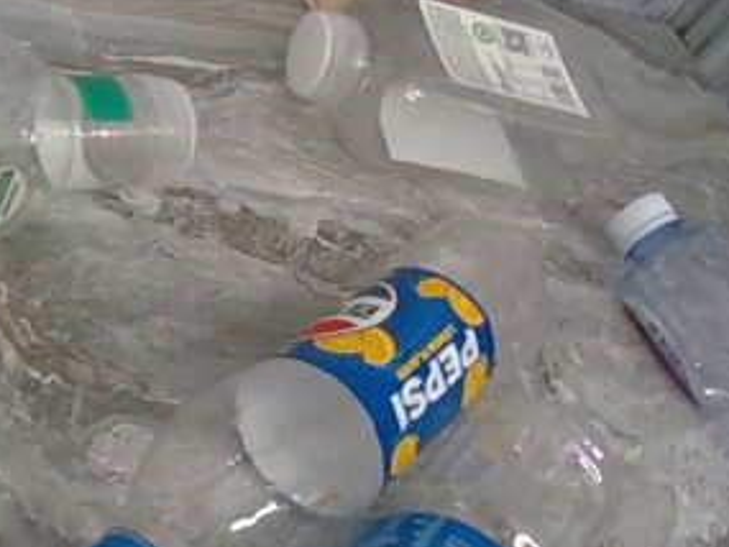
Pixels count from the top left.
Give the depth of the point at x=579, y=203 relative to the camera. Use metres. 0.558
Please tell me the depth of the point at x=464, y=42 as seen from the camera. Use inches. 19.4
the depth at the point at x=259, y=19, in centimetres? 51.2
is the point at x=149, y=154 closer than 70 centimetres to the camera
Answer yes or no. yes
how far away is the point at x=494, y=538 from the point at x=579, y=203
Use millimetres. 301
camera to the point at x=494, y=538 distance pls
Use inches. 11.4
